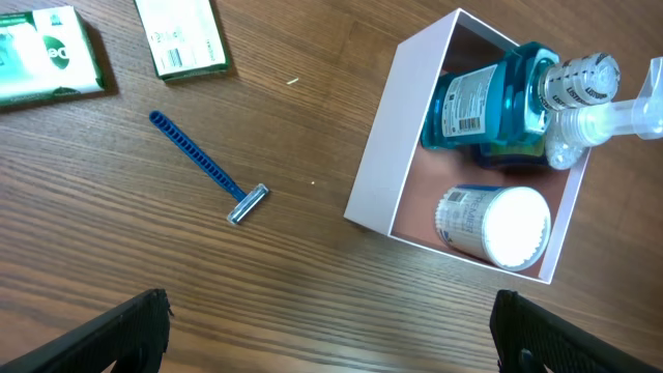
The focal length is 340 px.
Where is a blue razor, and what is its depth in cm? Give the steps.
Location: (247, 200)
Edges: (152, 111), (252, 208)
Size in the image = sqrt((252 - 152)^2 + (208 - 111)^2) = 139 px
Real size: about 11.4 cm
Depth = focal length * real size / size in the image = 340 * 11.4 / 139 = 27.9 cm
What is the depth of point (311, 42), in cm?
31.9
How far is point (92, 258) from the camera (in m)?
0.27
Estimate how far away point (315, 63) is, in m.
0.32
